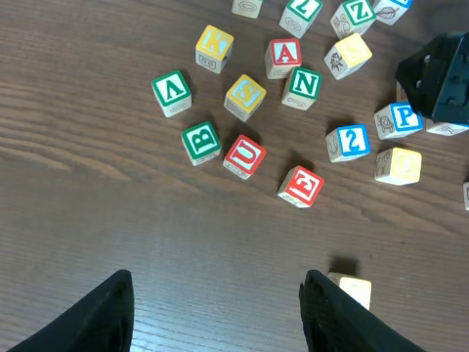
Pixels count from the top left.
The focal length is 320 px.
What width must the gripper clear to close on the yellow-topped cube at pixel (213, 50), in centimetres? Looks like 3.4 centimetres.
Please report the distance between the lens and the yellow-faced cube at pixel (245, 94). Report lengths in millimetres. Looks like 311 millimetres.
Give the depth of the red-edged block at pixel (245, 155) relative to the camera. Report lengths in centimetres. Close to 30.1 centimetres.
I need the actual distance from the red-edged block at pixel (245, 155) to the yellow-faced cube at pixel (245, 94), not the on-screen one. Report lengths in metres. I'd say 0.062 metres.
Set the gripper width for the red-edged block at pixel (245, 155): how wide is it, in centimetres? Around 3.0 centimetres, I'd say.
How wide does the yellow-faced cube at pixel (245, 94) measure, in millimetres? Approximately 33 millimetres.
